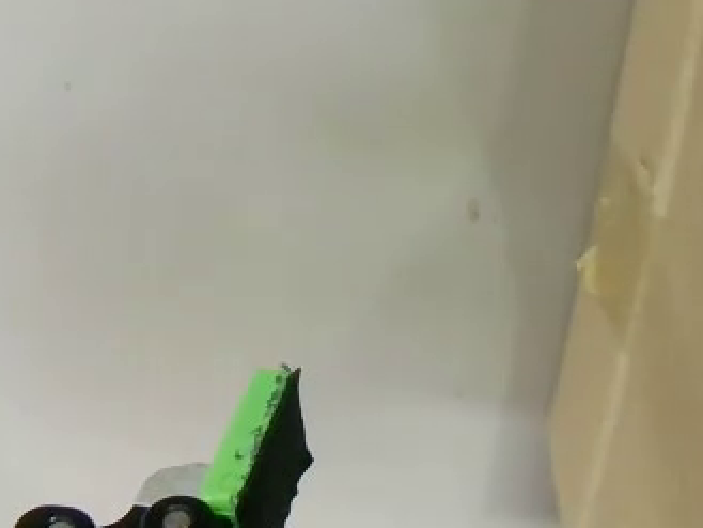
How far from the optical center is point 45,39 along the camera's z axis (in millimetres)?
325

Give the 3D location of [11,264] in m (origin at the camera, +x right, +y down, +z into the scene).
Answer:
(-0.172, 0.002, 0.368)

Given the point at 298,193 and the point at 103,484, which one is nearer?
the point at 298,193

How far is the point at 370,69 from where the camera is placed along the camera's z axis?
0.314 m

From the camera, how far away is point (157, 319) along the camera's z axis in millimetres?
369

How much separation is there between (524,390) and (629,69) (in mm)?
160

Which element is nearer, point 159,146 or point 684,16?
point 684,16

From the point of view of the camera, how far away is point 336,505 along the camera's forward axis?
399 millimetres

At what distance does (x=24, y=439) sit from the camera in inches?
16.07

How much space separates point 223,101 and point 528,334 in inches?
6.78

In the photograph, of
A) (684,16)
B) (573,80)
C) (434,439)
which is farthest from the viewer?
(434,439)

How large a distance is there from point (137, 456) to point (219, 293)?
113 mm

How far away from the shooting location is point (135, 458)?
15.84 inches

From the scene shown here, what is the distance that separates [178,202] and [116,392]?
112 millimetres

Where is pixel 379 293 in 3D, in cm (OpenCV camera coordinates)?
(1.2, 1.4, 35.0)

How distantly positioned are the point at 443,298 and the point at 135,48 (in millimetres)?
176

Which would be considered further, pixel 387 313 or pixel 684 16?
pixel 387 313

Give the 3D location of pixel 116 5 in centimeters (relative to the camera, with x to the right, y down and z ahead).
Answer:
(-10.5, -11.0, 31.6)

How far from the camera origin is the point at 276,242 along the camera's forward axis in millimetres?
347

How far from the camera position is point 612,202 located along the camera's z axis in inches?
11.02

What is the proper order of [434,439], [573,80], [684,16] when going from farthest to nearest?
1. [434,439]
2. [573,80]
3. [684,16]

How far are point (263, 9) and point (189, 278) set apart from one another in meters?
0.128

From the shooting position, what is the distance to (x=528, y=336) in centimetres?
35.0
